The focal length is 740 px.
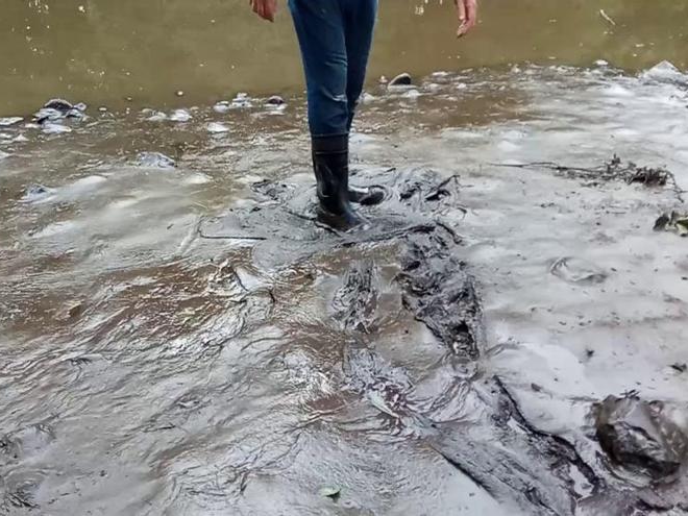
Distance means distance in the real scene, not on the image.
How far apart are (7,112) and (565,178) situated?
3.86 metres

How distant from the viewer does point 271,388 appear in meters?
2.11

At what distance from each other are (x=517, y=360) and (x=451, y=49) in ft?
16.5

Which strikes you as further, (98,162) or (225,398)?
(98,162)

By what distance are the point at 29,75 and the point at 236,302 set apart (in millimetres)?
4592

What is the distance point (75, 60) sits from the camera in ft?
21.6

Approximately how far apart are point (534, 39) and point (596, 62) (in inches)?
43.1

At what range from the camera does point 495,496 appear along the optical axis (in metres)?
1.73

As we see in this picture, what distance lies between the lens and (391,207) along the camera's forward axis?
132 inches

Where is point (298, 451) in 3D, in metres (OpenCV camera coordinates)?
(-0.11, 0.49, 1.87)

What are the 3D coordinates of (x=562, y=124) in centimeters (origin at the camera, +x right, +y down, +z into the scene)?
(127, -78, 441)

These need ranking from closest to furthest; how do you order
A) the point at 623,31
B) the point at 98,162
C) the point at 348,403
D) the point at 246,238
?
the point at 348,403 < the point at 246,238 < the point at 98,162 < the point at 623,31

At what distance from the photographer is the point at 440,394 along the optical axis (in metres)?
2.08

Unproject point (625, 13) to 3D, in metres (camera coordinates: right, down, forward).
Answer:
(3.02, -2.63, 8.19)

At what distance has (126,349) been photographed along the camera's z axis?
90.3 inches

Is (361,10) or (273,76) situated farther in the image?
(273,76)

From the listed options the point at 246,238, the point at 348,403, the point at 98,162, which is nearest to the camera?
the point at 348,403

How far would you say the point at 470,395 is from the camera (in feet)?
6.77

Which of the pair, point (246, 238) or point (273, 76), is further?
point (273, 76)

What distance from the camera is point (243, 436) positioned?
1922 millimetres

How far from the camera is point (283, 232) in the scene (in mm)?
3103

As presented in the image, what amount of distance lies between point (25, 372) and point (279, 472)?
2.98 ft

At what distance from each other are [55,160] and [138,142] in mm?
521
